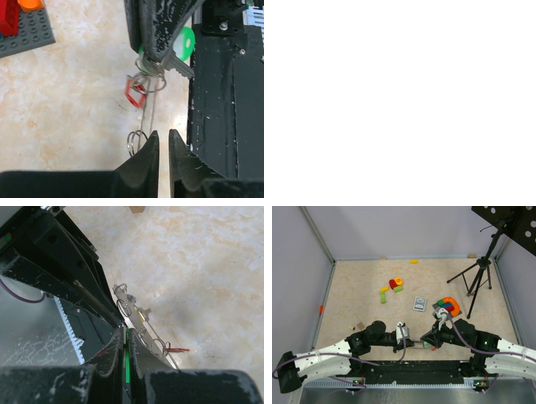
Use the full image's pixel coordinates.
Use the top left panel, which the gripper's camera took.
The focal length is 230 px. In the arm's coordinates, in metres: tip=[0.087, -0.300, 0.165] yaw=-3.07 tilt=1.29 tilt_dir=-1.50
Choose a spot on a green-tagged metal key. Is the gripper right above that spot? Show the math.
Green-tagged metal key: pixel (185, 40)
Spot straight below the gripper: (161, 169)
Gap right in the picture: about 0.011 m
Gap up in the picture: about 0.050 m
Picture right, in the arm's axes = (cos(yaw), sin(yaw)) = (cos(-3.07), sin(-3.07)) = (-0.997, -0.072)
Picture up, in the arm's axes = (-sin(yaw), cos(yaw)) = (0.072, -0.997)
Move = gap right * picture right + gap up * picture up = 0.011 * (-0.997, -0.072) + 0.050 * (0.072, -0.997) = (-0.007, -0.051) m
New position = tip + move = (0.087, -0.300) + (-0.007, -0.051) = (0.080, -0.351) m
Length of the move = sqrt((-0.007)^2 + (-0.051)^2) = 0.051 m
Lined up (within 0.02 m)? 0.051 >= 0.02, so no
